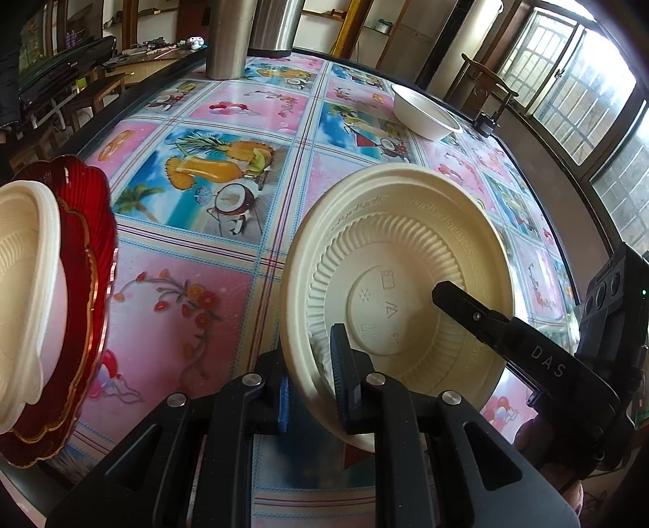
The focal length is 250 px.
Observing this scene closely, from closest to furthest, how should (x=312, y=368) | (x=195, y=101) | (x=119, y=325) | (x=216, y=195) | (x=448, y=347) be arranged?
(x=312, y=368)
(x=119, y=325)
(x=448, y=347)
(x=216, y=195)
(x=195, y=101)

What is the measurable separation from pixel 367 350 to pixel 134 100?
396 millimetres

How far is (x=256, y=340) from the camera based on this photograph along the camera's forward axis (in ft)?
0.430

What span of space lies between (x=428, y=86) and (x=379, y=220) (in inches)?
82.63

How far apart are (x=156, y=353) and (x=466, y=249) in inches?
7.92

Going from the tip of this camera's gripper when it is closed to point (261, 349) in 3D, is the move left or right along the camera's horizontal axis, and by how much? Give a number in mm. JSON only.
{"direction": "left", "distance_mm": 27}

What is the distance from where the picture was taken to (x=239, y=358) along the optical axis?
124 mm

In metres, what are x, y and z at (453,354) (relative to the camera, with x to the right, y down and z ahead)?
(0.091, 0.057, 0.136)

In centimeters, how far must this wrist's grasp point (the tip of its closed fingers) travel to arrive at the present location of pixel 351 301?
3.1

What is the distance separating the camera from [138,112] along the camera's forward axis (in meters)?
0.205

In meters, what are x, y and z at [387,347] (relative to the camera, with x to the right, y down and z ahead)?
(0.047, 0.050, 0.143)

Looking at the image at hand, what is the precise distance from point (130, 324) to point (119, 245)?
57mm

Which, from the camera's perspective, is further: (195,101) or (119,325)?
(195,101)

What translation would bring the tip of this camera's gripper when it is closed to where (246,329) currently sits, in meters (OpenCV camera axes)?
(-0.036, 0.000, 0.002)

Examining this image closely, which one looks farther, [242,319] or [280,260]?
[280,260]

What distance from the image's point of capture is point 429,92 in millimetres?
1456

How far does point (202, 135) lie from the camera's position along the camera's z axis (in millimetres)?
204

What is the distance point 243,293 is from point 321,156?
0.155 m

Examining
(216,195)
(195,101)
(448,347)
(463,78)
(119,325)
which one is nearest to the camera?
(119,325)

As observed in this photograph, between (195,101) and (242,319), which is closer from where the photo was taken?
(242,319)

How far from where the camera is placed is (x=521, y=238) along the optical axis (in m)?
0.275

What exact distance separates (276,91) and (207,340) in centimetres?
33.0

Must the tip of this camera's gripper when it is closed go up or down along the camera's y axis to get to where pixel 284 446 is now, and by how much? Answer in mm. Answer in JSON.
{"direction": "down", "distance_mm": 59}

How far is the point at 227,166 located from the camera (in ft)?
0.625

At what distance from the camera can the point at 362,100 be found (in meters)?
0.338

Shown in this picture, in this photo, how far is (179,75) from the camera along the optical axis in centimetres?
27.3

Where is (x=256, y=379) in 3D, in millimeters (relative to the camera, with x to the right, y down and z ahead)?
(-18, 38, 76)
